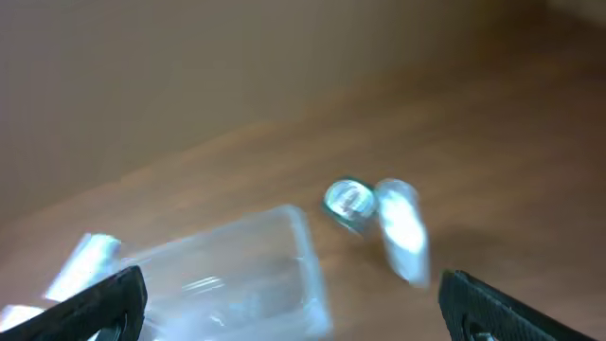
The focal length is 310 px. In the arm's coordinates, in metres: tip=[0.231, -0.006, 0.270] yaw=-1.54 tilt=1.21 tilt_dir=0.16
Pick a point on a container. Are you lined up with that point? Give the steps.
Container: at (234, 283)
Where the gripper would land, going straight down: below the picture
Offset right in the picture ≈ -0.195 m
Offset up in the picture ≈ 0.139 m
Picture right, in the arm's axes = (cos(yaw), sin(yaw)) = (cos(-1.54), sin(-1.54)) = (0.031, -1.000)
Picture up, in the arm's axes = (-sin(yaw), cos(yaw)) = (1.000, 0.031)
Move = offset right × picture right + offset up × picture up = -0.195 × (0.031, -1.000) + 0.139 × (1.000, 0.031) = (0.133, 0.199) m
New position = tip + move = (0.231, -0.006) + (0.133, 0.199) = (0.364, 0.193) m
Length of the move = √(0.133² + 0.199²) = 0.239 m
Lined up (within 0.02 m)? 0.239 ≥ 0.02, so no
